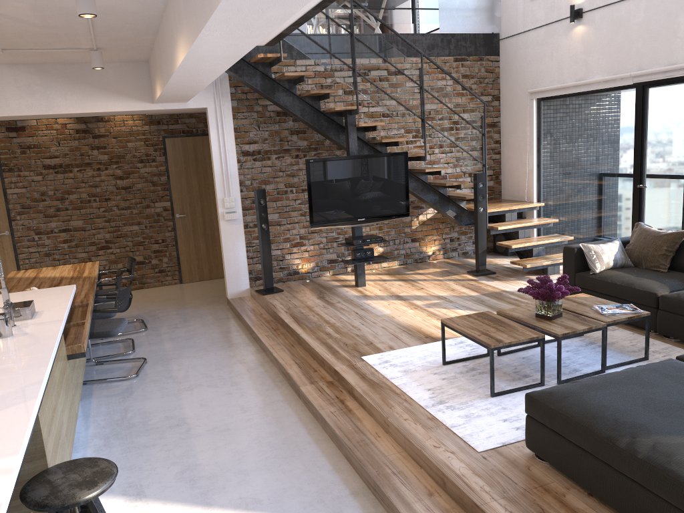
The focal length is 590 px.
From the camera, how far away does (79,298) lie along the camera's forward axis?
4.85m

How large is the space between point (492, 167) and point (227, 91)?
3.73 meters

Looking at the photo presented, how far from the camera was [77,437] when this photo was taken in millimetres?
4057

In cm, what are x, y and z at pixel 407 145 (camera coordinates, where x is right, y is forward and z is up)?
(85, 769, 156)

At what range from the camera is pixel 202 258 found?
344 inches

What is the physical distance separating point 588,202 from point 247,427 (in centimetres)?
488

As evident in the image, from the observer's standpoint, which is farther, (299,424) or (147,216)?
(147,216)

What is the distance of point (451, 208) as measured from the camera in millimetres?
7541

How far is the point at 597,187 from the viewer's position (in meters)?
6.73

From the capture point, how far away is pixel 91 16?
3.55 meters

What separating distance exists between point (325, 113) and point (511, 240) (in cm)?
283

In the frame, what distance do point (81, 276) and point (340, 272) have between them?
313cm

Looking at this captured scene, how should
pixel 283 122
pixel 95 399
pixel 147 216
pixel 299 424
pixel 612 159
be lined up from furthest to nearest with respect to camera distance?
1. pixel 147 216
2. pixel 283 122
3. pixel 612 159
4. pixel 95 399
5. pixel 299 424

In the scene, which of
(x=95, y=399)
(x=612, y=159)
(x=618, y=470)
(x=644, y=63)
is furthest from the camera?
(x=612, y=159)

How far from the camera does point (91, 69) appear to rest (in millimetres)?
6271

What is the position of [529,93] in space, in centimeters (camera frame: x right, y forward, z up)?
(236, 745, 217)

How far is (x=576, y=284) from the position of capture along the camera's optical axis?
5.40m

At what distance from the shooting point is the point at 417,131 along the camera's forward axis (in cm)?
665

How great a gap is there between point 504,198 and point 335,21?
3.55m

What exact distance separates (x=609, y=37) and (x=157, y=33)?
454 cm

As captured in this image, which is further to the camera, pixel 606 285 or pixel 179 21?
pixel 606 285

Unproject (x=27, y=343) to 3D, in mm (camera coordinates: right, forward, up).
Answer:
(-1703, 3203, -419)

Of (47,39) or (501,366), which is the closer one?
(501,366)
